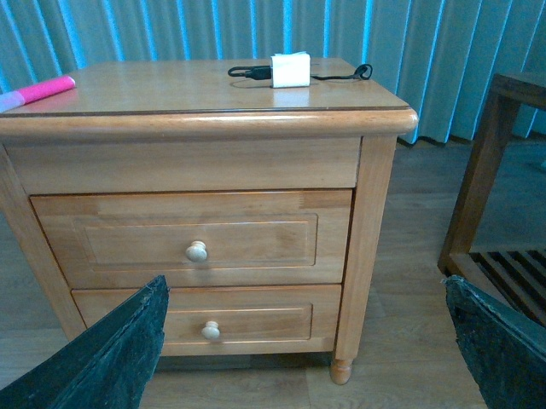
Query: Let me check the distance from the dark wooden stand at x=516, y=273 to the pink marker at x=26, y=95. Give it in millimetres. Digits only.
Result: 953
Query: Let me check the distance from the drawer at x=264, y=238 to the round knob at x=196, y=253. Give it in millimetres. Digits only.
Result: 85
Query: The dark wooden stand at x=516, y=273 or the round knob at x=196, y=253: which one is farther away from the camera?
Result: dark wooden stand
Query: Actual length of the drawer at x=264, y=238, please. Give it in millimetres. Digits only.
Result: 373
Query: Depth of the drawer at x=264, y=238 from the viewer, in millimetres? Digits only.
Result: 423
